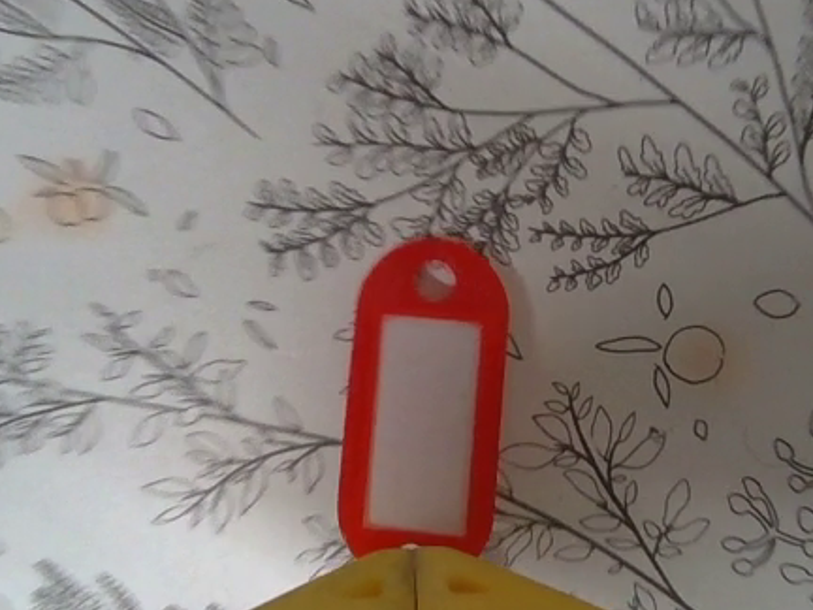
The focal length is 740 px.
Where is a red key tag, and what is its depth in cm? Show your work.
Location: (430, 328)
Opposite edges: (348, 394), (502, 405)
Apparent size = sqrt((502 - 348)^2 + (405 - 394)^2) = 154 px
Physical size ≈ 2.3 cm
Depth = focal length * physical size / apparent size = 740 * 2.3 / 154 = 11.1 cm
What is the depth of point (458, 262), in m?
0.11
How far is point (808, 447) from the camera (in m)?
0.11
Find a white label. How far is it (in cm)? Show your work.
Location: (418, 492)
Opposite edges: (415, 529), (433, 321)
Apparent size = sqrt((433 - 415)^2 + (529 - 321)^2) = 209 px
Physical size ≈ 3.1 cm
Depth = focal length * physical size / apparent size = 740 * 3.1 / 209 = 11.0 cm
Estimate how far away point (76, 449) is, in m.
0.12
